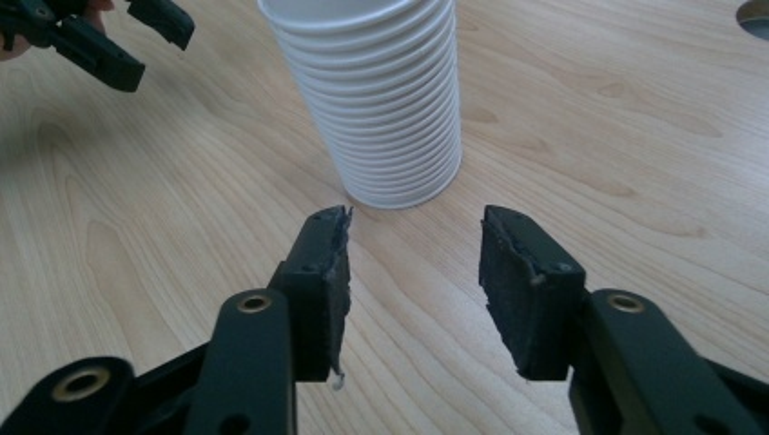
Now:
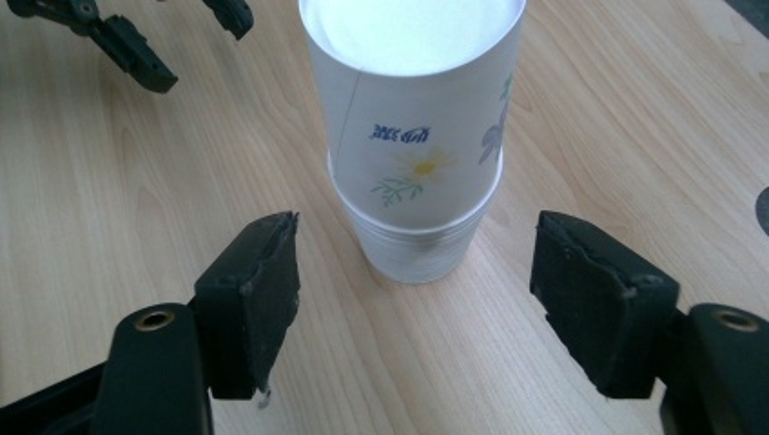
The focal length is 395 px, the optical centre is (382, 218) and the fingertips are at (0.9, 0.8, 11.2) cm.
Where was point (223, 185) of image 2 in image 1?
[181, 188]
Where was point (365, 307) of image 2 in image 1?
[367, 247]
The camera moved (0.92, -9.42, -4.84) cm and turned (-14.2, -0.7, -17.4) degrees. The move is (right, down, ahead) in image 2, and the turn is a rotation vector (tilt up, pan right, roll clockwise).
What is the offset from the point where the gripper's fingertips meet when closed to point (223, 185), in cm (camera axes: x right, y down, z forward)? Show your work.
Same point in image 1: (181, 188)
Lens distortion: small
Without the rotation = (181, 188) rotated by (14.2, 0.7, 17.4) degrees = (208, 24)
Shift in y = 24 − 185 = -161 px
Pixels from centre = 24 − 218 = -194 px
Depth = (focal length × move down − pixels from centre × move ahead) ÷ shift = (395 × (-9.42) − (-194) × (-4.84)) ÷ (-161) = (-3720.9 − 938.96) ÷ (-161) = -4659.86 ÷ (-161) = 28.9 cm
Right of the camera = (x − centre x) × depth ÷ focal length = (223 − 382) × 28.9 ÷ 395 = -11.6 cm
Down from the camera = (y − centre y) × depth ÷ focal length = (185 − 218) × 28.9 ÷ 395 = -2.4 cm
From the fingertips = (right, down, depth) − fingertips = (-11.6, -2.4, 28.9) − (0.9, 0.8, 11.2) = (-12.5, -3.2, 17.7) cm
Would the fingertips close on that exact spot? no
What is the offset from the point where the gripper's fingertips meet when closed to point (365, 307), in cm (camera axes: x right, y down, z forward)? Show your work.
Same point in image 1: (367, 247)
Lens distortion: small
Without the rotation = (367, 247) rotated by (14.2, 0.7, 17.4) degrees = (378, 145)
Shift in y = 145 − 307 = -162 px
Pixels from centre = 145 − 218 = -73 px
Depth = (focal length × move down − pixels from centre × move ahead) ÷ shift = (395 × (-9.42) − (-73) × (-4.84)) ÷ (-162) = (-3720.9 − 353.32) ÷ (-162) = -4074.22 ÷ (-162) = 25.1 cm
Right of the camera = (x − centre x) × depth ÷ focal length = (365 − 382) × 25.1 ÷ 395 = -1.1 cm
Down from the camera = (y − centre y) × depth ÷ focal length = (307 − 218) × 25.1 ÷ 395 = 5.7 cm
From the fingertips = (right, down, depth) − fingertips = (-1.1, 5.7, 25.1) − (0.9, 0.8, 11.2) = (-2.0, 4.9, 13.9) cm
Would the fingertips close on that exact spot? no
